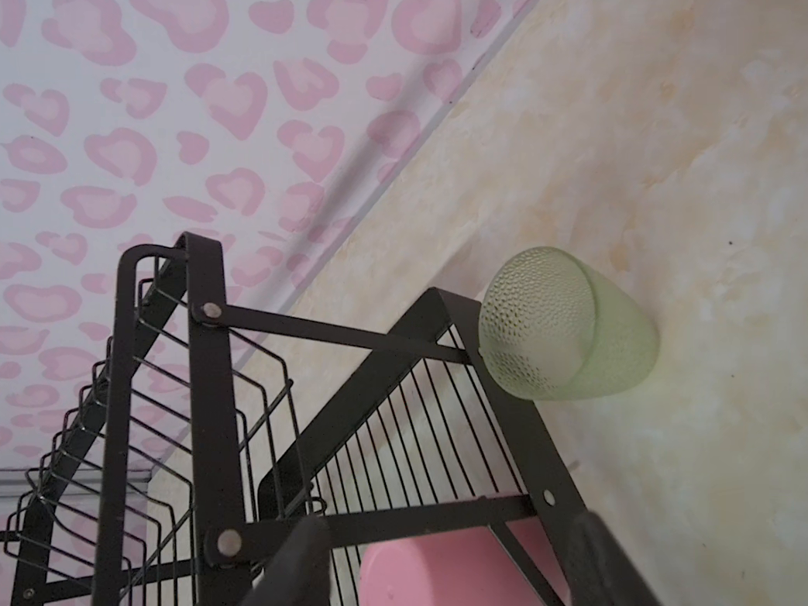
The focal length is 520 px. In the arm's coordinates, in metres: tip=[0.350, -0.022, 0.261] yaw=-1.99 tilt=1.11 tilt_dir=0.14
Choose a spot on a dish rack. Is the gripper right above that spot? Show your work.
Dish rack: pixel (218, 425)
Where the gripper would land: (807, 500)
Gap right in the picture ≈ -0.135 m
Gap up in the picture ≈ 0.028 m
Picture right, in the arm's axes = (cos(yaw), sin(yaw)) = (cos(-1.99), sin(-1.99)) = (-0.407, -0.913)
Picture up, in the arm's axes = (-sin(yaw), cos(yaw)) = (0.913, -0.407)
Move = gap right * picture right + gap up * picture up = -0.135 * (-0.407, -0.913) + 0.028 * (0.913, -0.407) = (0.081, 0.112) m
Target = tip + move = (0.350, -0.022) + (0.081, 0.112) = (0.431, 0.090) m
Length of the move = sqrt(0.081^2 + 0.112^2) = 0.138 m
Lined up (within 0.02 m)? 0.138 >= 0.02, so no
